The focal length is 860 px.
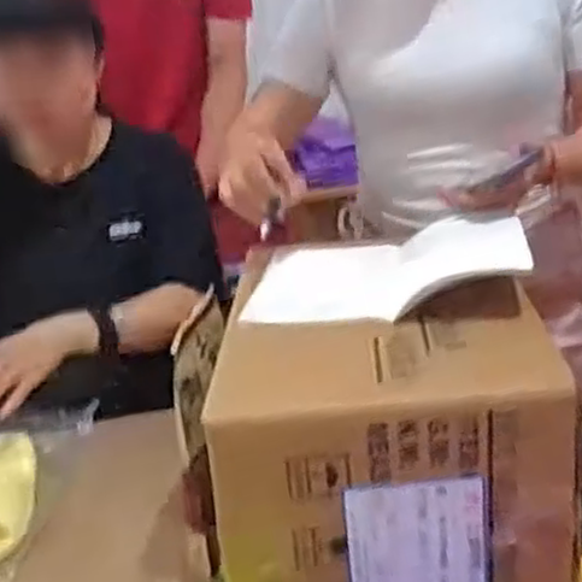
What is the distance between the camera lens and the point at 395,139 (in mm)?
1080

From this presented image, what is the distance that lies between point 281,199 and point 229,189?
0.06m

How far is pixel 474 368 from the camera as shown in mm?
652

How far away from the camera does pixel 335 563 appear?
66.7 cm

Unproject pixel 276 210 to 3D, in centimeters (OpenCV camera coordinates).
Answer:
(-1.2, -8.1, 85.4)

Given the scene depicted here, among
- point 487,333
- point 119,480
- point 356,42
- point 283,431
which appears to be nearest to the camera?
point 283,431

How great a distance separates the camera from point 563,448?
627 mm

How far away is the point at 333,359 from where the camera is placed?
69.3 centimetres

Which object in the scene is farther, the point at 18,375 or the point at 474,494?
the point at 18,375

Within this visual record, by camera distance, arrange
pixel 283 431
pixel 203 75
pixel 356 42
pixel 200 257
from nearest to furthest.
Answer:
1. pixel 283 431
2. pixel 356 42
3. pixel 200 257
4. pixel 203 75

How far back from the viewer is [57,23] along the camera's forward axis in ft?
3.58

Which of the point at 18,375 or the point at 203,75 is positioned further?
the point at 203,75

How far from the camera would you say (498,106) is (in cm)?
102.1

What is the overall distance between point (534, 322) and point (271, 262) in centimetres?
30.2

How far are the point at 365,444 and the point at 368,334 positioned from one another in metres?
0.12

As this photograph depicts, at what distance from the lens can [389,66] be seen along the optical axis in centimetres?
105.3

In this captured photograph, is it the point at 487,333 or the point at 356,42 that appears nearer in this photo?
the point at 487,333

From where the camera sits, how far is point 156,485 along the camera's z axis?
907 millimetres

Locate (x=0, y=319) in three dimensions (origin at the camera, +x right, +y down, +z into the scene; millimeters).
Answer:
(-403, 39, 1265)

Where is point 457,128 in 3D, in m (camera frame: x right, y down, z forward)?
(0.208, -0.203, 1.043)

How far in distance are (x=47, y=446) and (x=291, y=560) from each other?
1.560ft

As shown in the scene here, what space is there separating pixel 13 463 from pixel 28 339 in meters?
0.17

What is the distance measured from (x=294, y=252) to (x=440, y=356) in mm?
278
